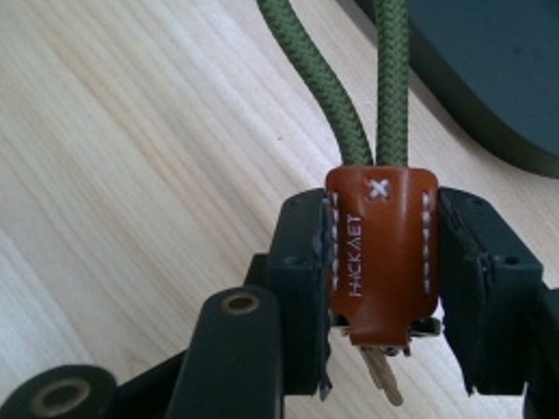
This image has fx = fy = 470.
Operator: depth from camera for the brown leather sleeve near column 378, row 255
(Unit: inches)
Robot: Approx. 3.3 in.
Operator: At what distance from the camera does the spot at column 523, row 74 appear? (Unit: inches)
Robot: Approx. 8.7 in.
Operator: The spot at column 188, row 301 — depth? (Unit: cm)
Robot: Approx. 21.3 cm.
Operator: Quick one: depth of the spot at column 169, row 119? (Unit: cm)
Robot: Approx. 22.6 cm.
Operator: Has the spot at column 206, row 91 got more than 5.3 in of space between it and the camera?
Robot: Yes.
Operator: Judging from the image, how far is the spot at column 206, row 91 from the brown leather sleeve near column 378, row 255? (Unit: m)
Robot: Approx. 0.166 m.
